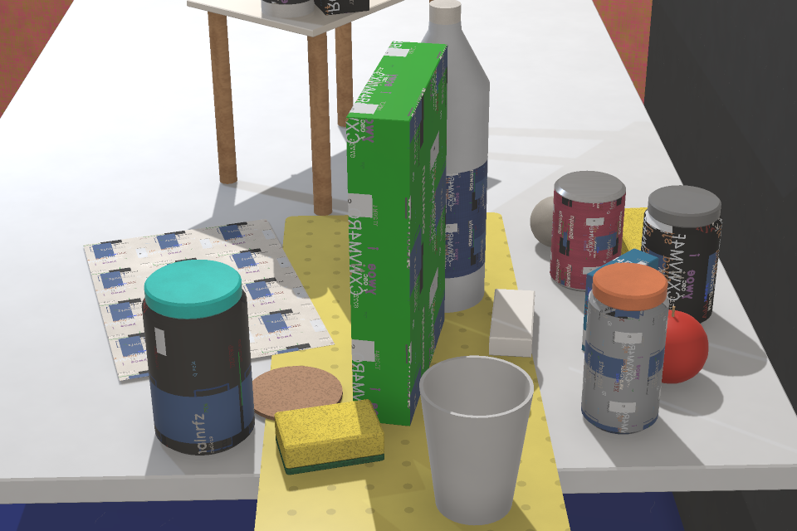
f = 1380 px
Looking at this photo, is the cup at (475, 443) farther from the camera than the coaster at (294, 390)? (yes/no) No.
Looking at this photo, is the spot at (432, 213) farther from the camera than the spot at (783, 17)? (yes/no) No.
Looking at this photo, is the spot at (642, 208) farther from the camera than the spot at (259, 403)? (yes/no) Yes.
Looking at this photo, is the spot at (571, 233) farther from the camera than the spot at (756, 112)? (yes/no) No.
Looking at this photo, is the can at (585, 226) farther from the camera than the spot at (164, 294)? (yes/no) Yes.
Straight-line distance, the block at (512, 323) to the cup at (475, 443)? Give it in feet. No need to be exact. 1ft.
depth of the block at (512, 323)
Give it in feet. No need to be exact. 4ft.
